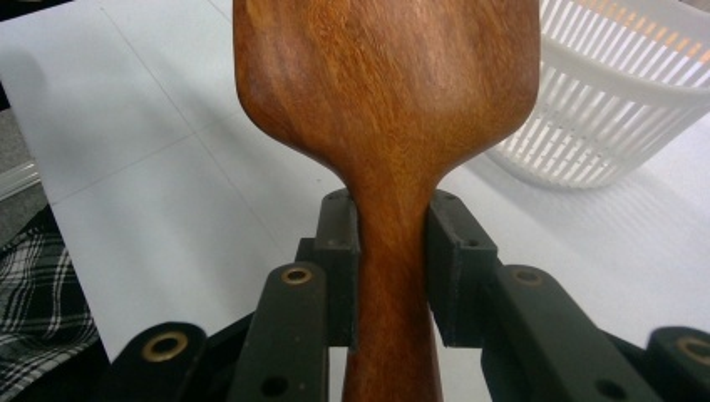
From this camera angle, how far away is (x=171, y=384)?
0.170ft

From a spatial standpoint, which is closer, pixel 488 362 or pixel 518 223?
pixel 488 362

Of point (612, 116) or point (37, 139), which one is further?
point (37, 139)

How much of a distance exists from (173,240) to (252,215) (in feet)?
0.171

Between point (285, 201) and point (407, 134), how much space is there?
0.181m

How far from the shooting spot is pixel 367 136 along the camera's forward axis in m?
0.080

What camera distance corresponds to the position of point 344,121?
0.262 ft

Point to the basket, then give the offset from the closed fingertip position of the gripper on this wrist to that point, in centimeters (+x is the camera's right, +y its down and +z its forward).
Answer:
(620, 108), offset (12.8, -5.4, 7.3)

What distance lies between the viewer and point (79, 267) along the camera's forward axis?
226 mm

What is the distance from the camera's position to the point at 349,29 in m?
0.076

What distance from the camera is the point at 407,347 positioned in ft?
0.274

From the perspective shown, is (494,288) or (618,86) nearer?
(494,288)

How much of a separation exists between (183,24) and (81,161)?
0.577ft

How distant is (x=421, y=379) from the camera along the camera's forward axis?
0.084 metres

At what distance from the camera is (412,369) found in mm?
83

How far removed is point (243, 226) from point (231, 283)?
0.128 feet

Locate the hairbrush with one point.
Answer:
(385, 101)

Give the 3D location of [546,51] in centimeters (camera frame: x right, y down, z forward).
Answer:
(10.1, -7.8, 19.0)

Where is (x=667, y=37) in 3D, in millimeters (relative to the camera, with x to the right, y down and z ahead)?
(188, -98, 218)
